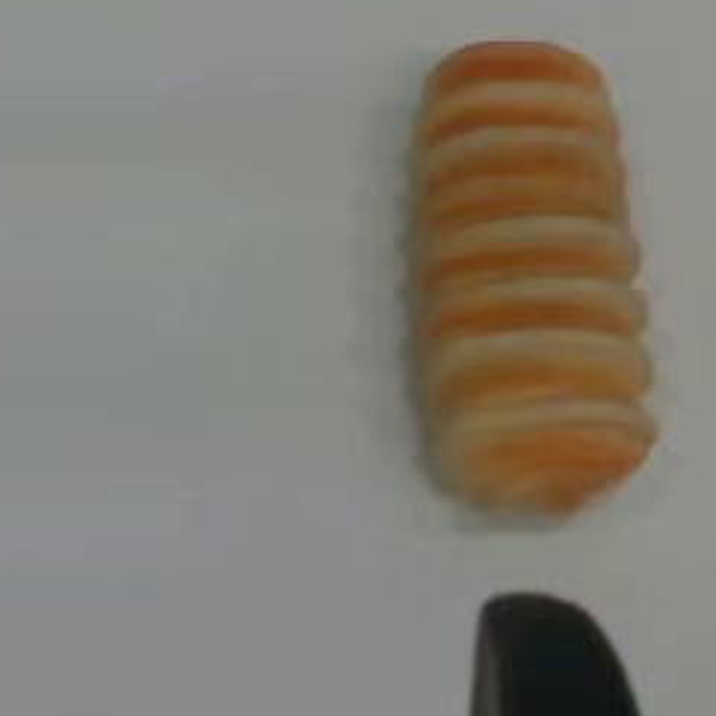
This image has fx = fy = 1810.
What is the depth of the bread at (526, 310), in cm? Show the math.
True span ≈ 14.4 cm
Edge pixels: (515, 44), (536, 520)
Apparent span = √((536 - 515)² + (520 - 44)²) = 476 px
Depth = focal length × true span / apparent span = 1810 × 14.4 / 476 = 54.8 cm
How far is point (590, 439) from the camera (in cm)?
48.2
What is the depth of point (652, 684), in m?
0.490
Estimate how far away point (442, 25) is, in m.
0.589
